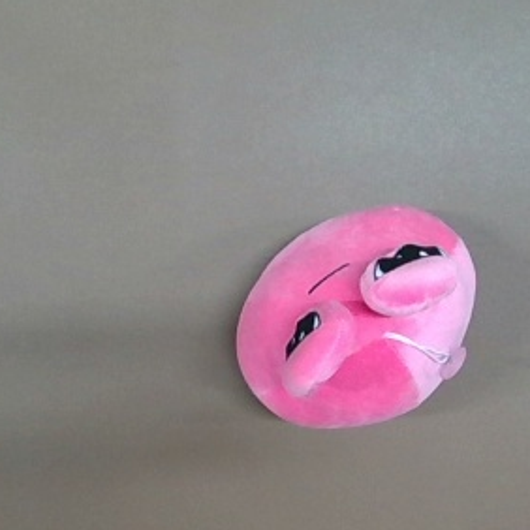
> The pink toy at (356, 316) — how wide is it in reality?
16.9 centimetres
> What's the depth to the pink toy at (356, 316)?
46.5 centimetres
